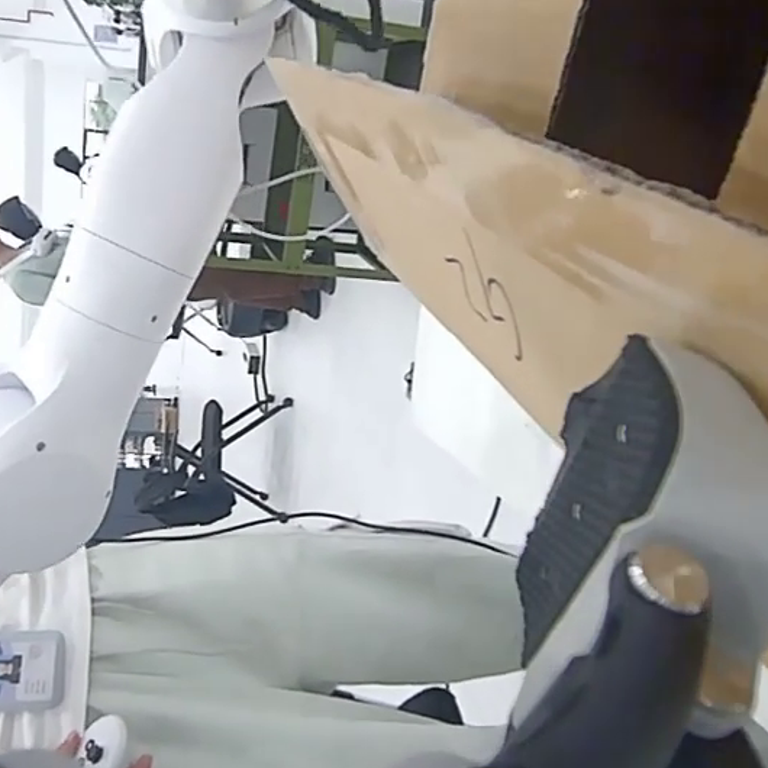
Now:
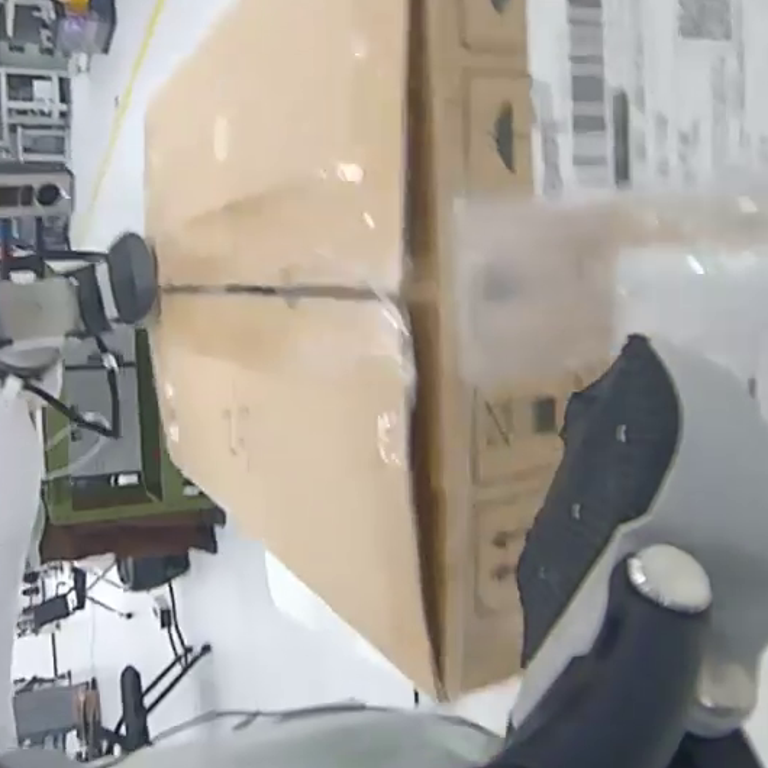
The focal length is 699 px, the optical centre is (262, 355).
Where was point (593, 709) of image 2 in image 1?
on the gripper
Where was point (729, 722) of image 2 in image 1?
on the gripper
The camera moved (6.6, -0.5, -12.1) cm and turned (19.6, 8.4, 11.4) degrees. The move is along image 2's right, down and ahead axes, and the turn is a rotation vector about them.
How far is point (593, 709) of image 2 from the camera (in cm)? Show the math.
Same point in image 1: it moves with the camera, so can't triangulate
Depth ≈ 6.3 cm
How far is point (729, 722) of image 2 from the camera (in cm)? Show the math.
Same point in image 1: it moves with the camera, so can't triangulate
Depth ≈ 7.1 cm
